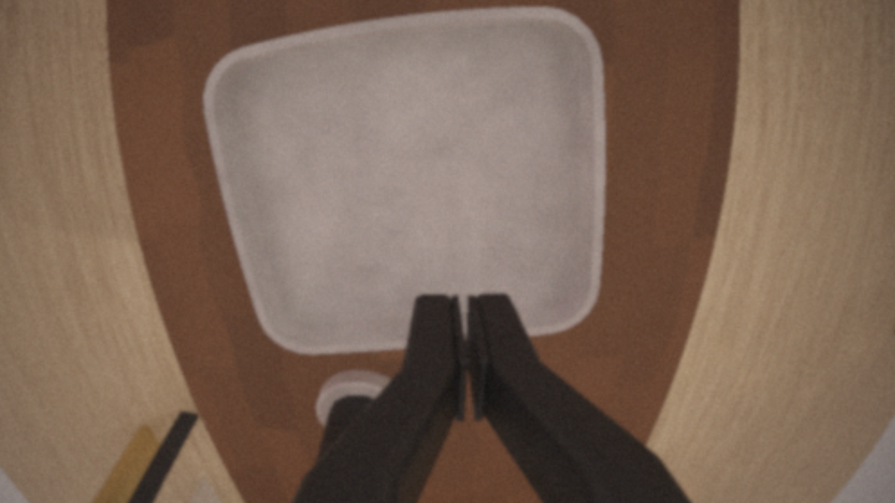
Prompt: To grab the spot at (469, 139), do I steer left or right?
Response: right

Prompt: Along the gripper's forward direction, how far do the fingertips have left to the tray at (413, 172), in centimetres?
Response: 21.8 cm

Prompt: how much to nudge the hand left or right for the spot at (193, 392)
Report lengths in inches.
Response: left 10.6 in

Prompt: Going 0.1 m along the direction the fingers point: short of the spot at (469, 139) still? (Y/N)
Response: Y

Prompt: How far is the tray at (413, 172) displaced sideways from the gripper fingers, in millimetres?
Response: left 18 mm

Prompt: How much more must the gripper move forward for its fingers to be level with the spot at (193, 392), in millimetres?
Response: 224 mm

